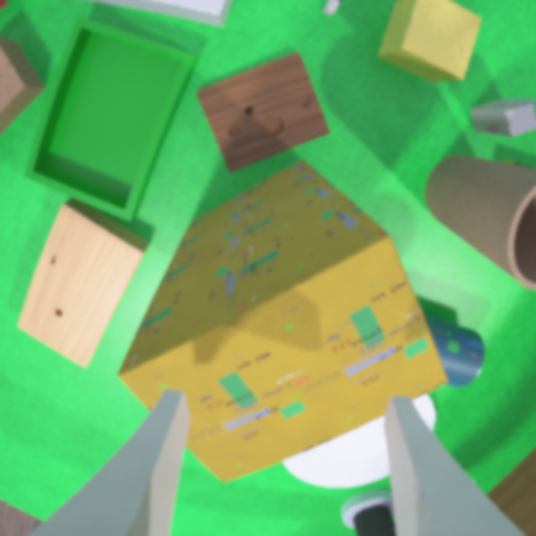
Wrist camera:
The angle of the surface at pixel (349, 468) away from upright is 73°.
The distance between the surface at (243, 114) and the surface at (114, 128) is 0.12 metres.
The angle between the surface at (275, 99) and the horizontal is 0°.
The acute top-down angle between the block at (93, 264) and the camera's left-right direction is 57°.
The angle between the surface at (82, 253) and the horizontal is 0°.
